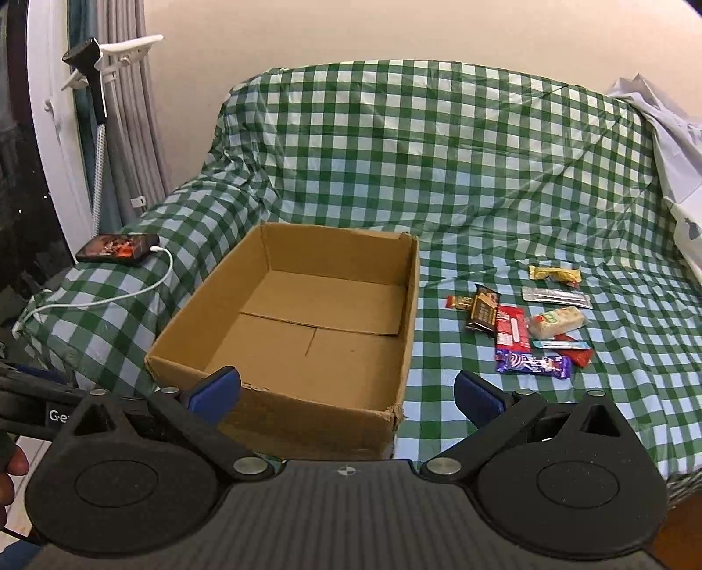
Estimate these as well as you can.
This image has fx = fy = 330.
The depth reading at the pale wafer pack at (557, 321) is 48.9 cm.
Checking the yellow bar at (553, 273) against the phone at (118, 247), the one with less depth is the phone.
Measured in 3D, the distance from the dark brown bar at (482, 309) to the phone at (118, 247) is 62.5 cm.
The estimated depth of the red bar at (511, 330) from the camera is 50.7 cm.
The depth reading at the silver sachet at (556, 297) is 56.7 cm.
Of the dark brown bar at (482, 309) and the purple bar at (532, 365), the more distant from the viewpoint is the dark brown bar.
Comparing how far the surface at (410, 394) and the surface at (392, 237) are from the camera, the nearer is the surface at (410, 394).
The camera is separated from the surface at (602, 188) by 64.6 cm.
